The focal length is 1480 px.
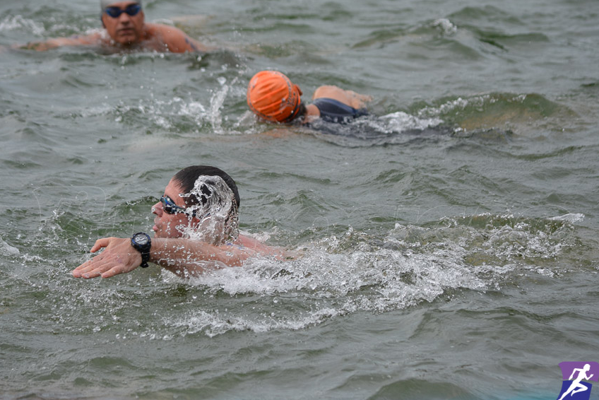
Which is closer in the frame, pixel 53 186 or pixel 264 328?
pixel 264 328

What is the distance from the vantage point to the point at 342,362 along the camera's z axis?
781cm

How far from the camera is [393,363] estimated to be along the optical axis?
25.4 feet

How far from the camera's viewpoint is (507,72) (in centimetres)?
1998

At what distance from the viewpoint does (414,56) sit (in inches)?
857

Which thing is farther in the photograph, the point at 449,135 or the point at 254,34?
the point at 254,34

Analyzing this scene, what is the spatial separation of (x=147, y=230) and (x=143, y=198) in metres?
0.86

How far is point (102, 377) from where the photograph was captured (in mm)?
7691

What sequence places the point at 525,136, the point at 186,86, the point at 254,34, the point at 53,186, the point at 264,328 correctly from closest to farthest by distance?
1. the point at 264,328
2. the point at 53,186
3. the point at 525,136
4. the point at 186,86
5. the point at 254,34

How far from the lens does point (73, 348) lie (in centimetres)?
824

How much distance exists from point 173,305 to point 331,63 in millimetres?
11904

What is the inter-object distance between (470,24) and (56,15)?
6.92 meters

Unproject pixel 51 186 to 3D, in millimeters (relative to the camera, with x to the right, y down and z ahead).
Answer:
(-2148, -119, 12864)

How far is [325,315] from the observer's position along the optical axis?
29.1 ft

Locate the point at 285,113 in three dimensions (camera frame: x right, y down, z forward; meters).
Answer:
(-0.14, -0.89, 15.31)

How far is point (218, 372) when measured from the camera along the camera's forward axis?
25.4 feet

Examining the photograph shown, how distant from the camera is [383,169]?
13988mm

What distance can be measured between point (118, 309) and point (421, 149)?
6.30 m

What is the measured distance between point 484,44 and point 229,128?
7.67m

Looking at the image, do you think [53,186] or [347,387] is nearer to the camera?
[347,387]

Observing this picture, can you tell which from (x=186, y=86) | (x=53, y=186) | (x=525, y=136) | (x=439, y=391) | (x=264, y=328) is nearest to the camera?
(x=439, y=391)

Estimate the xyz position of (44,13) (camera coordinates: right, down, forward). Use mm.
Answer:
(-4292, -3149, 24991)

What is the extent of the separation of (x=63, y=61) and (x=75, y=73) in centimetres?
89
